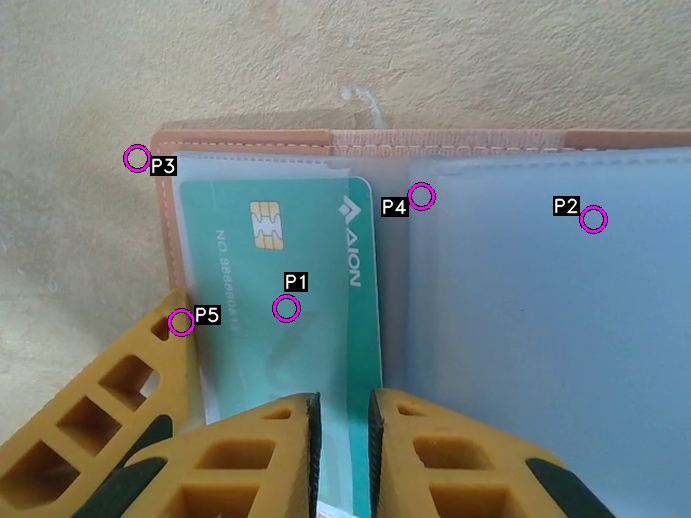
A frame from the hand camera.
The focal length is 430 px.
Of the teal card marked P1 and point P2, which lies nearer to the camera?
I'd say point P2.
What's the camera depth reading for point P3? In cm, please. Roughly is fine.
I'd estimate 12 centimeters.
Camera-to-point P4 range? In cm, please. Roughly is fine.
9 centimeters.
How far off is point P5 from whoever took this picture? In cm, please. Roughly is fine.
It's 11 centimeters away.
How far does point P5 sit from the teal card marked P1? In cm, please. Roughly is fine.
roughly 3 centimeters
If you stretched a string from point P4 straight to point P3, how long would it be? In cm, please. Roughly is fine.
9 centimeters or so.
